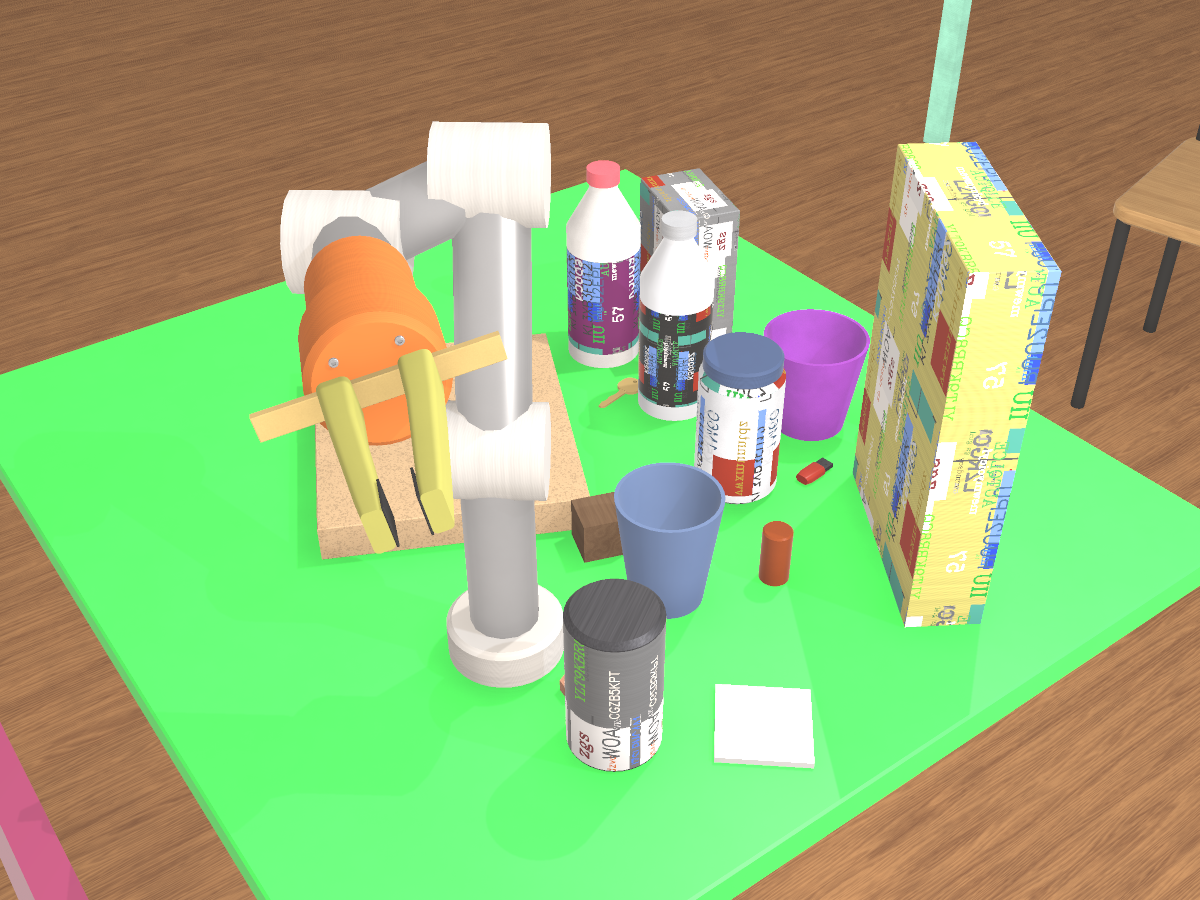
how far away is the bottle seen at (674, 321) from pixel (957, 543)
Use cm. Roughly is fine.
33 centimeters or so.
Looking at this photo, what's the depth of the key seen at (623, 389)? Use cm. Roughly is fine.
128 centimeters, roughly.
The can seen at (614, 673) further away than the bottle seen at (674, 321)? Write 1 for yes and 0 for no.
0
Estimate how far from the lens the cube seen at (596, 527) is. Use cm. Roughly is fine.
It's about 107 centimeters away.
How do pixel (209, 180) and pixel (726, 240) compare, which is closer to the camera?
Pixel (726, 240) is in front.
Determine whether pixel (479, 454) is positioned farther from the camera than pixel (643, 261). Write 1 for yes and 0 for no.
0
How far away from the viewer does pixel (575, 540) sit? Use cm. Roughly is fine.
Looks like 111 centimeters.
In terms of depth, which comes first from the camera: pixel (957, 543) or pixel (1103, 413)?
Pixel (957, 543) is the nearer one.
